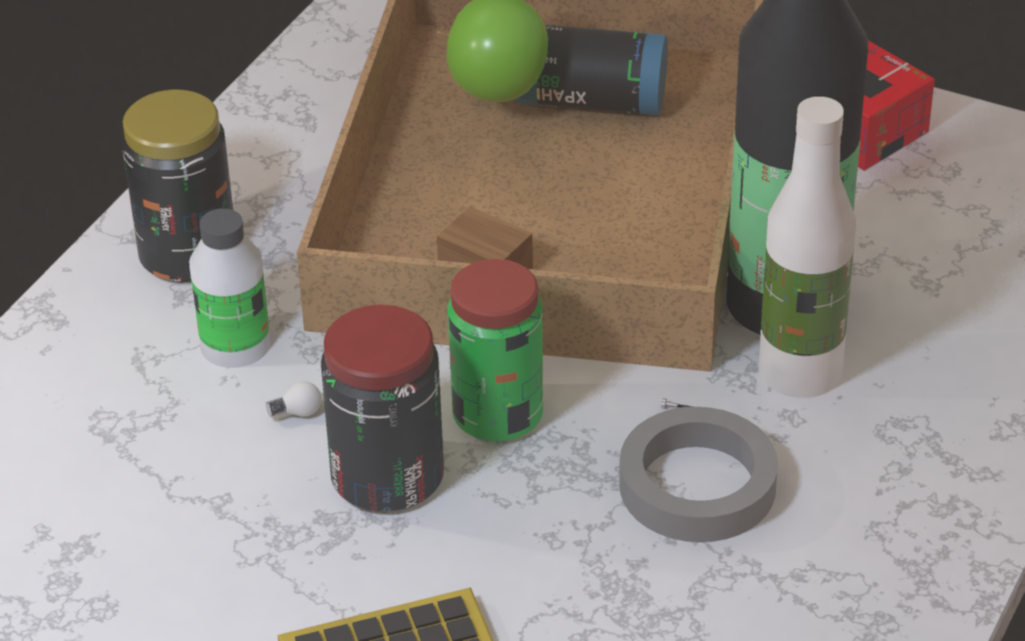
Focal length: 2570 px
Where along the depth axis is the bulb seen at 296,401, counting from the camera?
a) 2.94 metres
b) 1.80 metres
b
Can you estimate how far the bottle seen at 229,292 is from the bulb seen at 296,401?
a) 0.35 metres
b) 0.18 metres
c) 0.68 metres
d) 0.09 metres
d
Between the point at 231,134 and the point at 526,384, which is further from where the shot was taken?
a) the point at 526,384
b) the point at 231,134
b
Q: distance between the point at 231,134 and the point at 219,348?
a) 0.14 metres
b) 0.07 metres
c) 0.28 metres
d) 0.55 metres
c
